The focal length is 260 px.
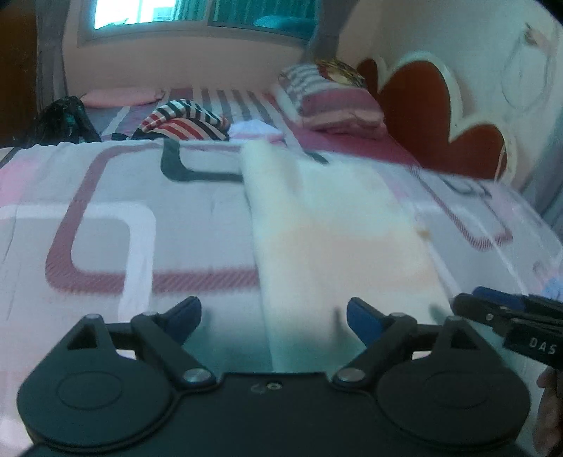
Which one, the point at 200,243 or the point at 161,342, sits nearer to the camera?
the point at 161,342

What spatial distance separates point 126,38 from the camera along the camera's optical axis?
1101 millimetres

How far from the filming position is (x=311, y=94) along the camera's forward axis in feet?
3.951

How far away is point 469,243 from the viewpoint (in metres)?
0.347

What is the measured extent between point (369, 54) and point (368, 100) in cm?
74.6

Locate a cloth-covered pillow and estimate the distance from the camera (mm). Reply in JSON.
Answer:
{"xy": [331, 105], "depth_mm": 1185}

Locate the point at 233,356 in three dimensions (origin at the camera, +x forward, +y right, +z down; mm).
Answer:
(163, -29, 80)

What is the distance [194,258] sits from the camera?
0.699 feet

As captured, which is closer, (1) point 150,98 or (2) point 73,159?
(2) point 73,159

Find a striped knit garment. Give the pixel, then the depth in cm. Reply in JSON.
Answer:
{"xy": [183, 121], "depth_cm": 71.0}

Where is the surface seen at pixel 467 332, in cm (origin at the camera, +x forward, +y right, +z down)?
(7.3, 7.1, 3.5)

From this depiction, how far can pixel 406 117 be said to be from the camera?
127.9 cm

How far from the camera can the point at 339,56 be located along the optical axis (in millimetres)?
1553

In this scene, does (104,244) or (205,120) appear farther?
(205,120)

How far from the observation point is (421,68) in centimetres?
109.2

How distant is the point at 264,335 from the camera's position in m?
0.179

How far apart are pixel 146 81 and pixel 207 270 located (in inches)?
69.06

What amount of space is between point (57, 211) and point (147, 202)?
109 mm

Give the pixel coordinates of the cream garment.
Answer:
[338, 239]

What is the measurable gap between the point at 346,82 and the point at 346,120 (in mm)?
247

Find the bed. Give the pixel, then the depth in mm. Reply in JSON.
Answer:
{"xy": [106, 218], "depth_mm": 219}
